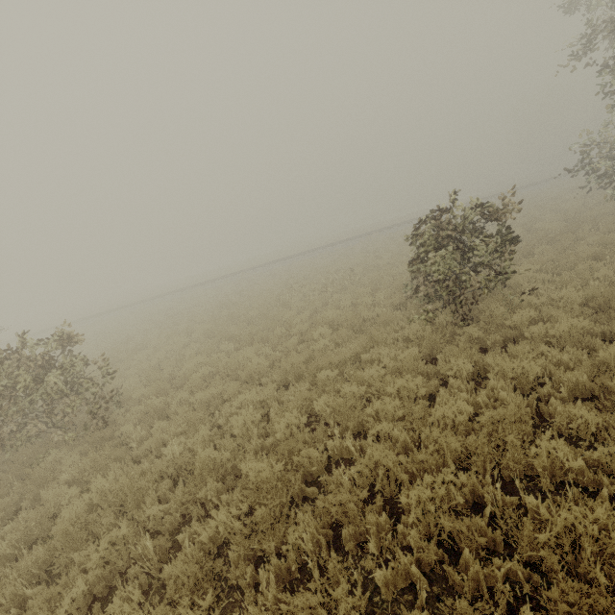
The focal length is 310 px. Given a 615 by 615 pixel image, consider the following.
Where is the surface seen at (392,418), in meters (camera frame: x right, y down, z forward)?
(1.43, 1.87, 5.18)

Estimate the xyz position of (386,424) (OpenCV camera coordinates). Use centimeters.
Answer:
(129, 190, 501)

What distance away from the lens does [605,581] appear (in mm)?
2439

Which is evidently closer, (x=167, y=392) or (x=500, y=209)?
(x=500, y=209)

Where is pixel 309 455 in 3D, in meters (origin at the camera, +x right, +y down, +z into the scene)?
(0.04, 2.27, 4.73)

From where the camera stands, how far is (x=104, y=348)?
55.6ft

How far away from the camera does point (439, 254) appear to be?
7.25 metres

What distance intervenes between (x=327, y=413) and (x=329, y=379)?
53.8 inches

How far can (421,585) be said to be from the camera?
115 inches

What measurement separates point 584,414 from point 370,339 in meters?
4.41

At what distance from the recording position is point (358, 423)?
558cm

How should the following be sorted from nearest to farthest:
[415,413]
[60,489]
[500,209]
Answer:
[415,413]
[60,489]
[500,209]

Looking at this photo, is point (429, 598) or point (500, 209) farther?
point (500, 209)

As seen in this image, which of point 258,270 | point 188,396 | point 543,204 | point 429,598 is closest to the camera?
point 429,598

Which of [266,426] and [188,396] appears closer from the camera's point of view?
[266,426]

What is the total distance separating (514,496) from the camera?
3748 mm

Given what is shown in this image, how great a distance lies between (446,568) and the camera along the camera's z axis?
3021 mm

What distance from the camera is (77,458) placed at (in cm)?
677

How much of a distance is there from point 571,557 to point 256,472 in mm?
3616

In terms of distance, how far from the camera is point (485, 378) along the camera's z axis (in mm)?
6027
